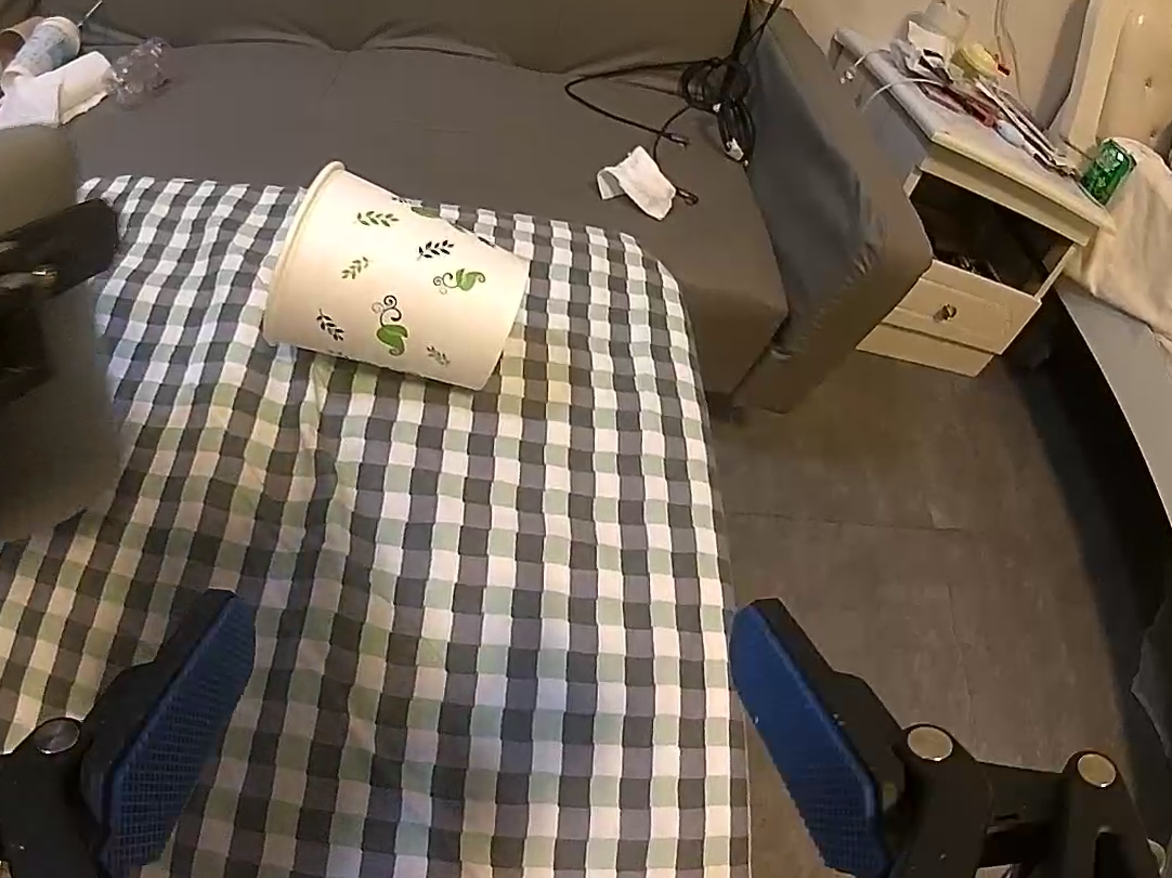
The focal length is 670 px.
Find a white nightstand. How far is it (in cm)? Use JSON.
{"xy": [979, 288], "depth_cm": 93.3}
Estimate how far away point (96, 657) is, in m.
0.178
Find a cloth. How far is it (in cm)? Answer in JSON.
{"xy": [461, 851], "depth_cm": 16.3}
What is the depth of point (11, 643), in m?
0.172
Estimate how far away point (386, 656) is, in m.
0.197
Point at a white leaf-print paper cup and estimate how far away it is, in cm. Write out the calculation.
Position in the image: (383, 284)
Opposite edges: (285, 244), (512, 329)
Size in the image = √((512 - 285)² + (329 - 244)²) = 242 px
Real size ≈ 8.2 cm
Distance from the camera = focal length × real size / size in the image = 670 × 8.2 / 242 = 22.7 cm
